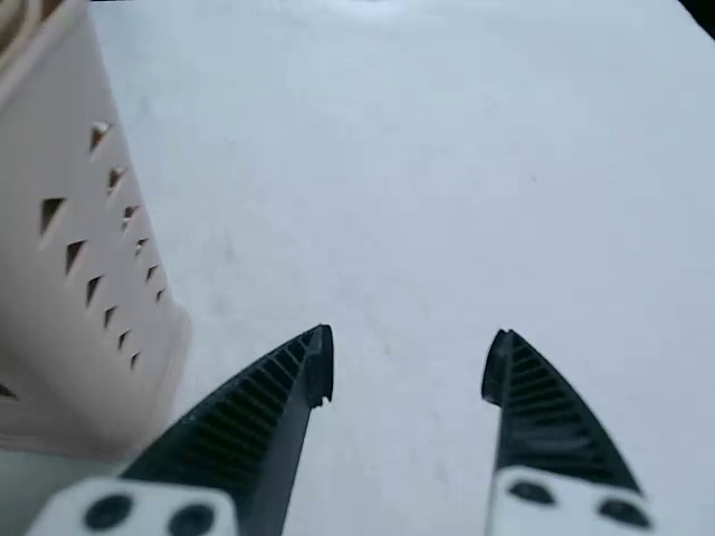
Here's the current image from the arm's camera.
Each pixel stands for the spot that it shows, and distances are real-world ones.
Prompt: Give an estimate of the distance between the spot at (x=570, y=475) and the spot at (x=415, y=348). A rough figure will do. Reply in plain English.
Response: Straight-line distance, the spot at (x=570, y=475) to the spot at (x=415, y=348): 16 centimeters.

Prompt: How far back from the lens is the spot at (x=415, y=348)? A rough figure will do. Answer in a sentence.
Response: Looking through the camera, the spot at (x=415, y=348) is about 24 centimeters away.

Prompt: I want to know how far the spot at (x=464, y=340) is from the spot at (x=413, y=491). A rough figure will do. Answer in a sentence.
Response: The 3D distance between the spot at (x=464, y=340) and the spot at (x=413, y=491) comes to 7 centimeters.

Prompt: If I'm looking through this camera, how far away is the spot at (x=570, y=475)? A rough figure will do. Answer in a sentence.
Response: The camera sees the spot at (x=570, y=475) at a depth of 8 centimeters.

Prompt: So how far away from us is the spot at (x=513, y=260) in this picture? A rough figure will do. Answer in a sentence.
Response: The spot at (x=513, y=260) appears at a camera distance of 27 centimeters.

